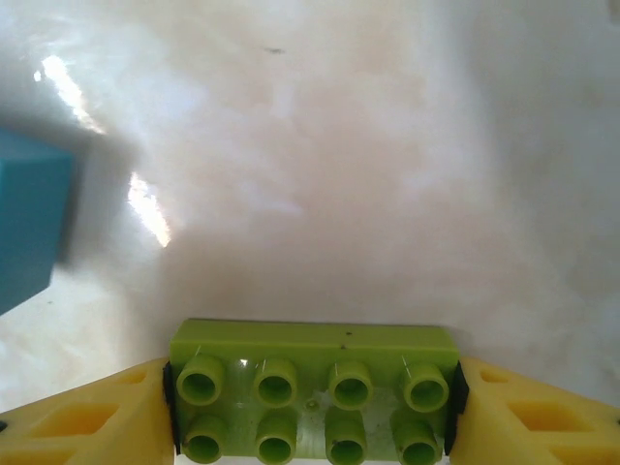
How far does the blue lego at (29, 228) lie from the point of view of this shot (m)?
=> ~0.070 m
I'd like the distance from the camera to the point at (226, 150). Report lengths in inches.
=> ~3.2 in
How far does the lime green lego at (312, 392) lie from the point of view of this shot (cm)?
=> ~8.5 cm
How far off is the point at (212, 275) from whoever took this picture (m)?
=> ~0.089 m
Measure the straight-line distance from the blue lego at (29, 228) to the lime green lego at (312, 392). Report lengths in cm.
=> ~6.6 cm
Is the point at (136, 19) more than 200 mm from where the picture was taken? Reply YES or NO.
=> NO
